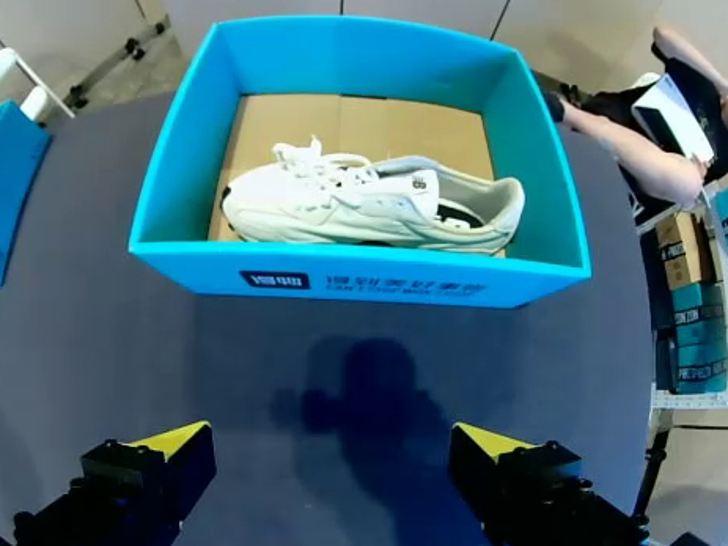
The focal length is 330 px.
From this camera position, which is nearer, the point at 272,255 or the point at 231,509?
the point at 272,255

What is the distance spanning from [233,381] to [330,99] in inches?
15.10

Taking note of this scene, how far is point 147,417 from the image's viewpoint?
28.5 centimetres

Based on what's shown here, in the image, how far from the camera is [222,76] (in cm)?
32.7

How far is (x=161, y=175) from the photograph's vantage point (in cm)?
22.9

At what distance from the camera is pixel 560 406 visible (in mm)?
341

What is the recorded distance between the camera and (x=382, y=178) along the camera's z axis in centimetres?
28.6

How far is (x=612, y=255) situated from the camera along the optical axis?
41.7 centimetres

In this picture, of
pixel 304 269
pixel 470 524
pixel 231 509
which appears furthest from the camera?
pixel 470 524

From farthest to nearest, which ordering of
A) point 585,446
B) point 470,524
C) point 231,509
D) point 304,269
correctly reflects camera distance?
1. point 585,446
2. point 470,524
3. point 231,509
4. point 304,269

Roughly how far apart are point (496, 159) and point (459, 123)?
0.252ft

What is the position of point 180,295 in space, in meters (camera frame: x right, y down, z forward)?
(-0.205, 0.021, 0.330)

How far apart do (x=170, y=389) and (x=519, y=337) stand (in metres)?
0.40

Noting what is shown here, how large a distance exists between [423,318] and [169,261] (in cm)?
25.7

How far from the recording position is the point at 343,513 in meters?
0.28

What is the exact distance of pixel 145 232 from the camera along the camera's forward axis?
0.21 m

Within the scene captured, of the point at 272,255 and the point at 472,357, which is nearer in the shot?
the point at 272,255

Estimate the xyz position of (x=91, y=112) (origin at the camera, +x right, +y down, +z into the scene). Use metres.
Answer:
(-0.480, -0.317, 0.399)

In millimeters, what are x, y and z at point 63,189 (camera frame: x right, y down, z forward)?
(-467, -152, 352)

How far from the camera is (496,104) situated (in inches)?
15.46

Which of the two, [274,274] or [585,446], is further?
[585,446]

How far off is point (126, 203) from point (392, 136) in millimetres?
366

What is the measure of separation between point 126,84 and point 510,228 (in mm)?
2221
